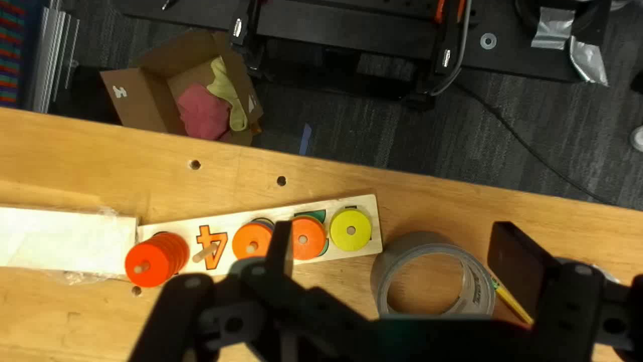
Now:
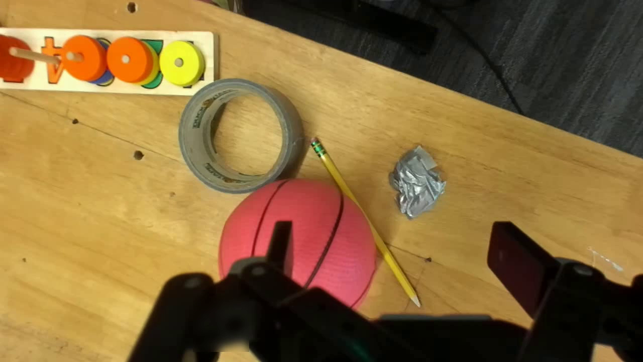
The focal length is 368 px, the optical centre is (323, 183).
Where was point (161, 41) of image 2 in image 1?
[323, 210]
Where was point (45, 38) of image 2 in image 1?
[200, 227]
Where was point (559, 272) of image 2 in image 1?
on the gripper
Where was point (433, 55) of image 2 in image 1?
[433, 109]
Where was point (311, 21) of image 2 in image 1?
[313, 98]
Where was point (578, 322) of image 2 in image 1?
on the gripper
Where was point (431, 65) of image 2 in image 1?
[434, 118]
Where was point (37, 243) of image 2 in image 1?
out of view
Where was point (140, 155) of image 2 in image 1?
hidden
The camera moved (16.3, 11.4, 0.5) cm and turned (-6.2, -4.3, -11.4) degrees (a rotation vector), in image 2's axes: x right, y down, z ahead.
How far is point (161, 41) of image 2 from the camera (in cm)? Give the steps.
In image 1: (323, 210)
Lens distortion: small
Corrected for the turn = (323, 210) rotated by (6.2, 4.3, 11.4) degrees = (349, 173)
Disparity in x = 349 - 161 = 188 px
Pixels from centre = 349 - 323 = 26 px
Depth = (focal length * move right - pixels from centre * move ahead) / disparity = (368 * 16.3 - 26 * 0.5) / 188 = (5998.4 - 13) / 188 = 5985.4 / 188 = 31.8 cm
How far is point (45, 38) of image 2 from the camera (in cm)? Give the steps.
In image 1: (200, 227)
Lens distortion: small
Corrected for the turn = (200, 227) rotated by (6.2, 4.3, 11.4) degrees = (228, 165)
Disparity in x = 228 - 45 = 183 px
Pixels from centre = 228 - 323 = -95 px
Depth = (focal length * move right - pixels from centre * move ahead) / disparity = (368 * 16.3 - (-95) * 0.5) / 183 = (5998.4 - (-47.5)) / 183 = 6045.9 / 183 = 33.0 cm
